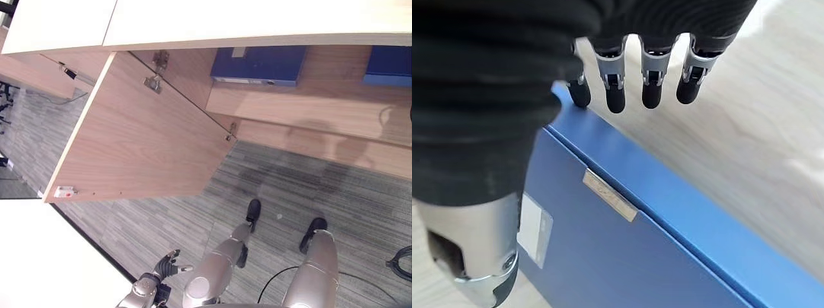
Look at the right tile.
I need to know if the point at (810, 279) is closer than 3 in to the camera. No
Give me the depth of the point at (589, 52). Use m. 0.241 m
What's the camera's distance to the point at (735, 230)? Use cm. 13.1 cm
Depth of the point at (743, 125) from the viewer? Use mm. 197 mm
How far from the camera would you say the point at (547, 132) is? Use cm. 13.3 cm
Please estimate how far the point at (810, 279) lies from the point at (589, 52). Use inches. 9.4 in
